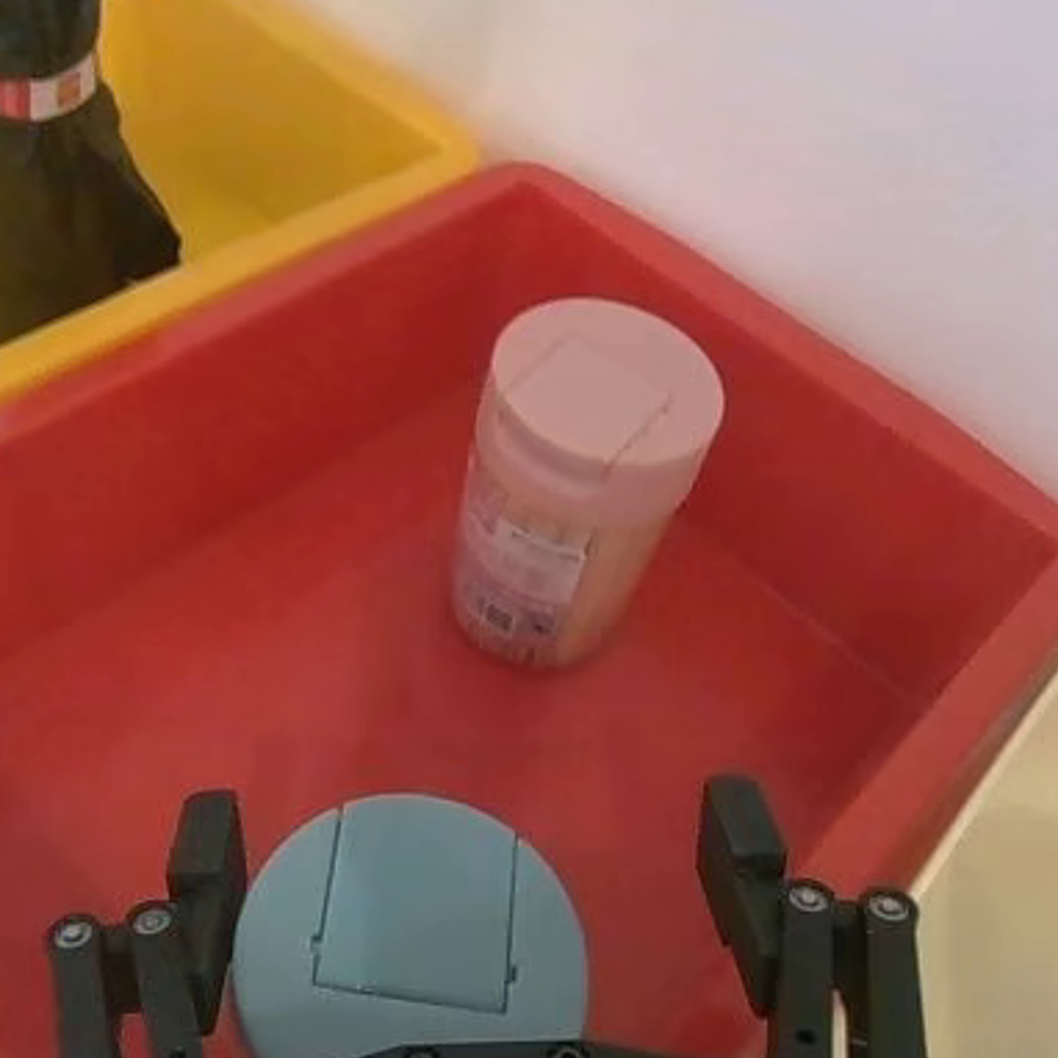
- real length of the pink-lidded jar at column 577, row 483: 0.088 m
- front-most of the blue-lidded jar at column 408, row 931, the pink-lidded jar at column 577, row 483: The blue-lidded jar
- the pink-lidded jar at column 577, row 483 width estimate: 0.046 m
